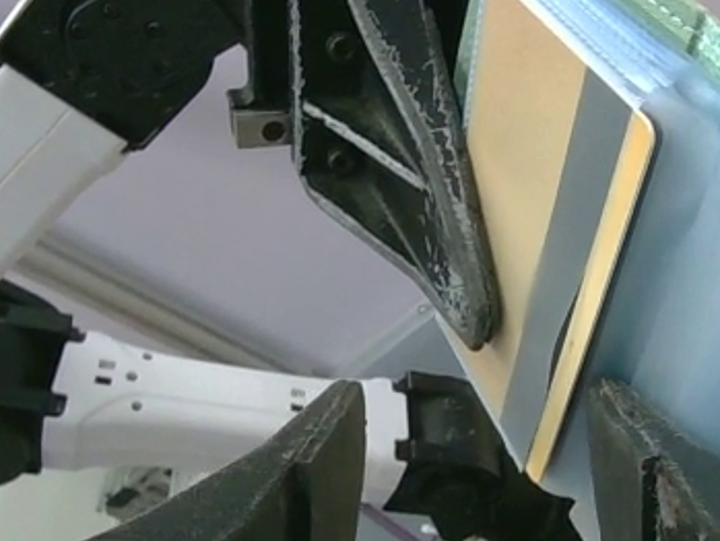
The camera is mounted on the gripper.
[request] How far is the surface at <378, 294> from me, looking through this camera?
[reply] 81.8 centimetres
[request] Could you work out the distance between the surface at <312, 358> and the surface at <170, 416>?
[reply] 44.3 centimetres
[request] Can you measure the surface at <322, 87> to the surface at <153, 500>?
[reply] 121.5 centimetres
